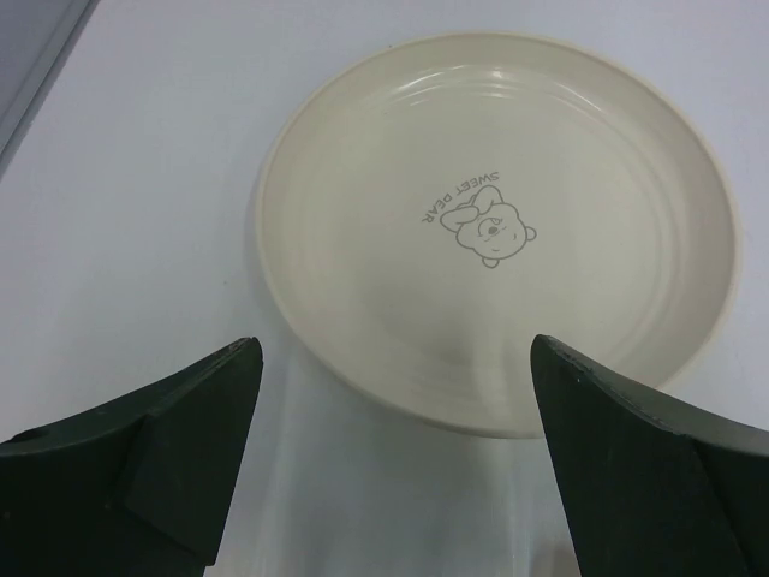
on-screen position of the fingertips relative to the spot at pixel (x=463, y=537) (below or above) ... Above
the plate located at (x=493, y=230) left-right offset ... Right by 4.6 cm
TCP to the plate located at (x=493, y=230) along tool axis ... 8.2 cm
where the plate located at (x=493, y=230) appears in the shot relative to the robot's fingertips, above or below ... Above
